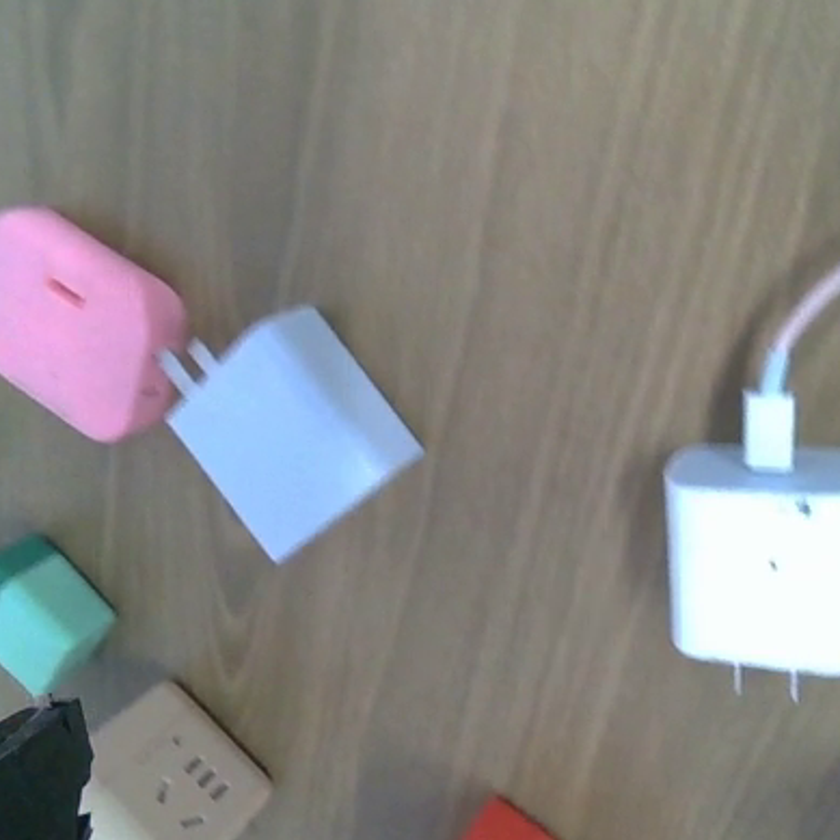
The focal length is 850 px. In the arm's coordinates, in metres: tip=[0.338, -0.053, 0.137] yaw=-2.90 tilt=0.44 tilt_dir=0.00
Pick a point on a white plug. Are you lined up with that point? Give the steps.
White plug: at (769, 519)
Where the gripper would land: (682, 448)
Error right in the picture: about 0.022 m
Error up in the picture: about -0.007 m
Picture right, in the arm's axes = (cos(yaw), sin(yaw)) = (cos(-2.90), sin(-2.90)) = (-0.971, -0.239)
Picture up, in the arm's axes = (-sin(yaw), cos(yaw)) = (0.239, -0.971)
Move = error right * picture right + error up * picture up = 0.022 * (-0.971, -0.239) + (-0.007) * (0.239, -0.971) = (-0.023, 0.002) m
Goal = tip + move = (0.338, -0.053) + (-0.023, 0.002) = (0.315, -0.051) m
Distance to move = sqrt((-0.023)^2 + 0.002^2) = 0.023 m
Lined up (within 0.02 m)? 0.023 >= 0.02, so no
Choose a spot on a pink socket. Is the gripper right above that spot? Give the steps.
Pink socket: at (74, 322)
Where the gripper would land: (682, 448)
Error right in the picture: about -0.178 m
Error up in the picture: about 0.018 m
Picture right, in the arm's axes = (cos(yaw), sin(yaw)) = (cos(-2.90), sin(-2.90)) = (-0.971, -0.239)
Picture up, in the arm's axes = (-sin(yaw), cos(yaw)) = (0.239, -0.971)
Move = error right * picture right + error up * picture up = -0.178 * (-0.971, -0.239) + 0.018 * (0.239, -0.971) = (0.177, 0.025) m
Goal = tip + move = (0.338, -0.053) + (0.177, 0.025) = (0.515, -0.028) m
Distance to move = sqrt(0.177^2 + 0.025^2) = 0.179 m
Lined up (within 0.02 m)? 0.179 >= 0.02, so no
